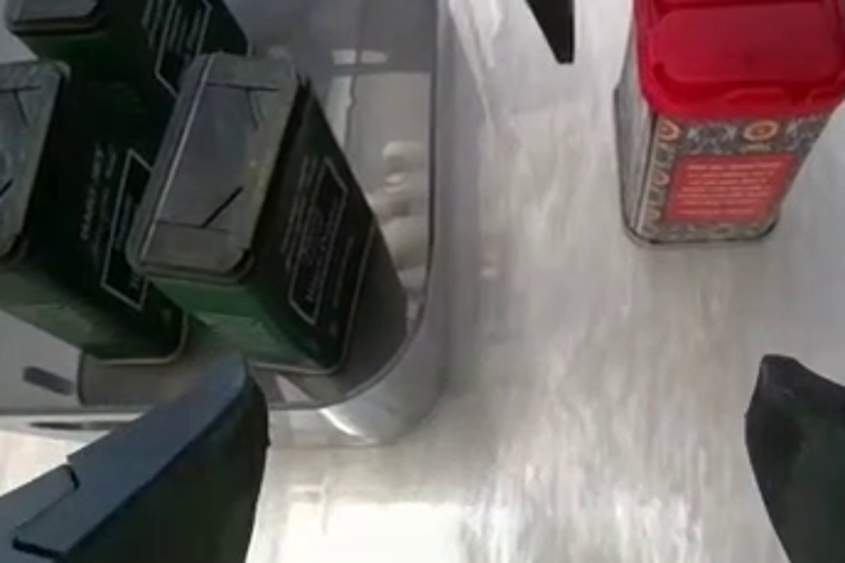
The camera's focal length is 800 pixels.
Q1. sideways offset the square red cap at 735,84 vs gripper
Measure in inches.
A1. It's 2 inches to the right.

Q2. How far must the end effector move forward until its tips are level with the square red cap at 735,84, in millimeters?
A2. 76 millimeters.

